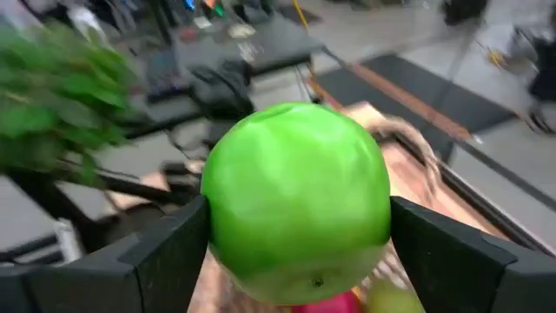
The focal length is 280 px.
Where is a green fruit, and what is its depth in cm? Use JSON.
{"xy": [296, 186], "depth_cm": 8.6}
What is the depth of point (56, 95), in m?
0.28
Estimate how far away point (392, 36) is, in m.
3.23
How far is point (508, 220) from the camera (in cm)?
47.9
